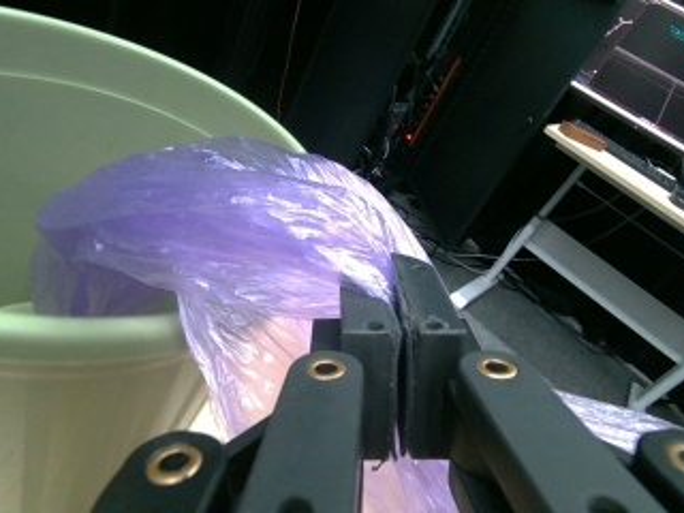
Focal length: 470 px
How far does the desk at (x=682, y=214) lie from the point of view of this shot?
4.2 ft
